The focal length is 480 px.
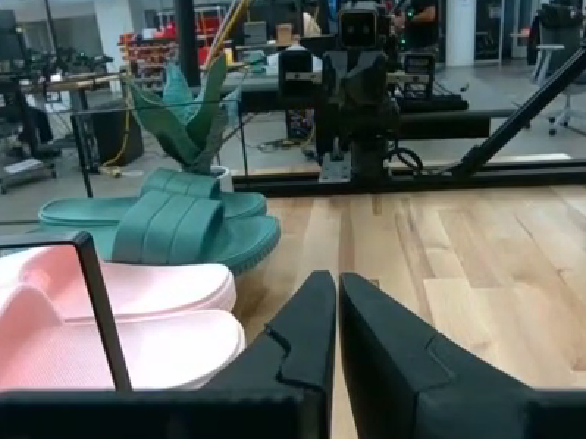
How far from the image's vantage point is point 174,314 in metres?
0.31

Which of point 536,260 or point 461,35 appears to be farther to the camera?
point 461,35

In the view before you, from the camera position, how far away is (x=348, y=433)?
286mm

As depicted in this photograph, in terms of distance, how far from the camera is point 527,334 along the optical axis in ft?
1.28

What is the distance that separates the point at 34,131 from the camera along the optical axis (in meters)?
3.60

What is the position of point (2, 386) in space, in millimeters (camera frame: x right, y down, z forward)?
(-158, 91, 257)

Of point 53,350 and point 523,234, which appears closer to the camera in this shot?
point 53,350

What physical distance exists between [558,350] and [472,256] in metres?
0.16

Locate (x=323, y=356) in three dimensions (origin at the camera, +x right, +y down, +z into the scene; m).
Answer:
(0.004, 0.019, 0.067)

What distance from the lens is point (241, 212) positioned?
498mm

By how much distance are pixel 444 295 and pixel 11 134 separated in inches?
157.06

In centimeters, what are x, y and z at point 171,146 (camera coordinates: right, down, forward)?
(-15.5, -9.4, 60.4)

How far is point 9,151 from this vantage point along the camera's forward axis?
373.7 centimetres

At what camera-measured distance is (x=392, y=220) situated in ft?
2.00

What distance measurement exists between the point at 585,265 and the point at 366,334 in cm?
49.5

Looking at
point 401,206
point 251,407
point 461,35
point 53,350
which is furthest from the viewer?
point 461,35

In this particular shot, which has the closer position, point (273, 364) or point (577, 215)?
point (273, 364)

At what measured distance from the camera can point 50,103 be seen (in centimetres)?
351.7

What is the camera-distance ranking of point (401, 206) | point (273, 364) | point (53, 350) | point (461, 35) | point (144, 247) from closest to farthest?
point (273, 364) < point (53, 350) < point (144, 247) < point (401, 206) < point (461, 35)

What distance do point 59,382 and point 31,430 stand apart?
25.7cm

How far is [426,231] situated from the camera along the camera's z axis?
1.892 feet

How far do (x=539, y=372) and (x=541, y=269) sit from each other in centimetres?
16.1

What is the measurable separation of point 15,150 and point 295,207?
3783 mm
